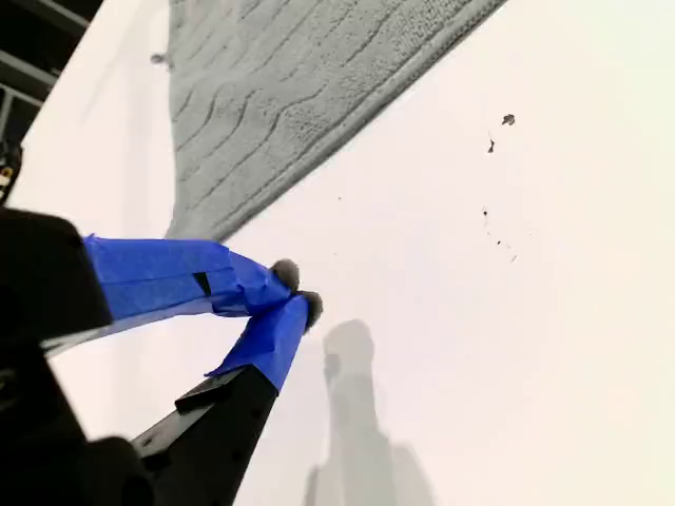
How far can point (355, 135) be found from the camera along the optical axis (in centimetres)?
18.4

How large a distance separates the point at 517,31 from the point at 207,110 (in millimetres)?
184

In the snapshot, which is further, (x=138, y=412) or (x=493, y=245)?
(x=138, y=412)

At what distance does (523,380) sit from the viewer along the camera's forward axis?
12.1cm

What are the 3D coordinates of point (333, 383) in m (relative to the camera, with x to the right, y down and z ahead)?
(-0.003, 0.045, 0.162)

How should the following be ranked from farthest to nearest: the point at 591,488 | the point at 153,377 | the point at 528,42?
the point at 153,377 > the point at 528,42 > the point at 591,488

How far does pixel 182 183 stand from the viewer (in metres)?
0.28

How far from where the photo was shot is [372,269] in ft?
0.53

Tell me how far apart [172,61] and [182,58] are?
0.02 meters

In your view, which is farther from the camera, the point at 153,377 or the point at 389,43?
the point at 153,377

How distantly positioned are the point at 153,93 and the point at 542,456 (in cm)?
32.9

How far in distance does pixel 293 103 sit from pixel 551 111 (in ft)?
0.39

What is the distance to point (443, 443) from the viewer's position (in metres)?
0.13

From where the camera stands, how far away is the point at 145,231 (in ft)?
0.97

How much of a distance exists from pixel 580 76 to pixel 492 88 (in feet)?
0.08

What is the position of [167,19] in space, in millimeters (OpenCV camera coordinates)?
(-127, -170, 349)

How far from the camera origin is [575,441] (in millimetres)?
110

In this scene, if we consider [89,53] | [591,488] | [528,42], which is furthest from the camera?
[89,53]

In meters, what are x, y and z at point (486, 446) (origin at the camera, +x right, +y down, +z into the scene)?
(0.037, 0.050, 0.123)

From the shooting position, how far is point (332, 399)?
16.1 cm

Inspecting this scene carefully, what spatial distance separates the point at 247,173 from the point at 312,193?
52 mm

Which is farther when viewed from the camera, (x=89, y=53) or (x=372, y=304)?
(x=89, y=53)

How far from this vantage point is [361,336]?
159mm
